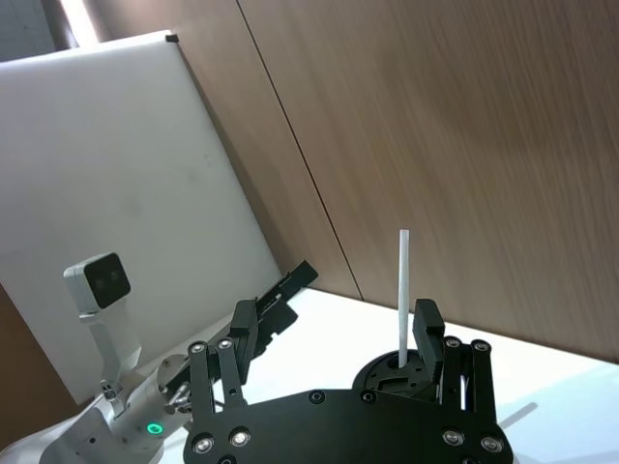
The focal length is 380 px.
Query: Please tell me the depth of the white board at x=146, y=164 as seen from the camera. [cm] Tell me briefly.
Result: Maybe 71.5 cm.
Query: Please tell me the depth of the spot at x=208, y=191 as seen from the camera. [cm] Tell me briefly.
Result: Maybe 77.1 cm.
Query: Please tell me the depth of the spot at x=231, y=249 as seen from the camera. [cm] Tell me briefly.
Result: Maybe 79.9 cm.
